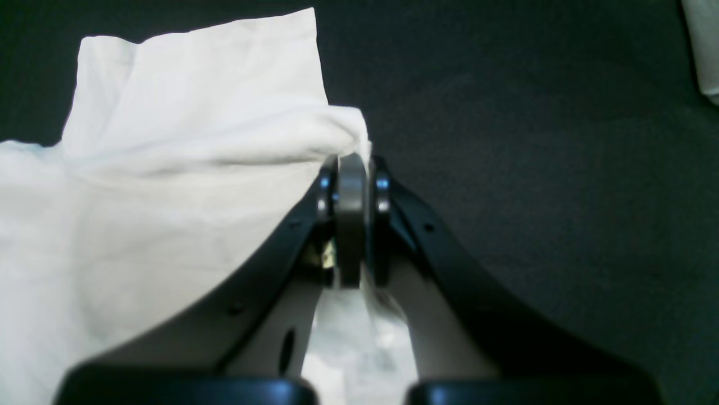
Camera-to-point 421,220 range?
(a) 134 millimetres
(b) 54 millimetres
(c) 85 millimetres
(d) 212 millimetres
Answer: c
Checking: how far is point 464,130 from my camera right now?
(a) 207 millimetres
(b) 138 millimetres
(c) 309 millimetres
(d) 92 millimetres
Answer: a
please estimate depth for point 658,194
(a) 408 millimetres
(b) 200 millimetres
(c) 832 millimetres
(d) 1697 millimetres
Answer: b
